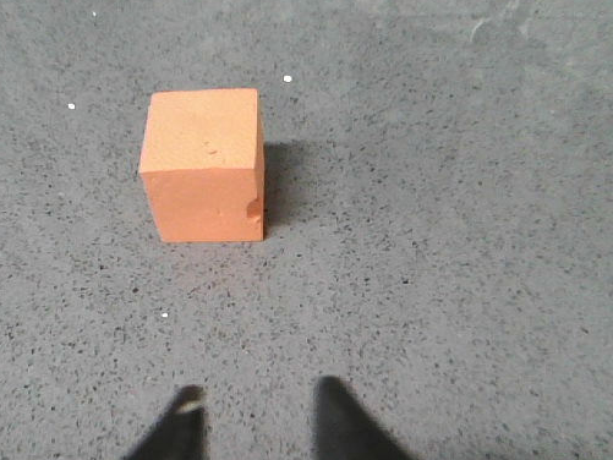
[INFO] the orange cube at [202, 153] left-right relation to gripper: left
[INFO] approach-axis distance from the fingertips to the orange cube at [202, 153] (cm): 20.8
[INFO] the orange cube at [202, 153] above/below tool axis (wrist cam) (cm; count up as positive): +1.5
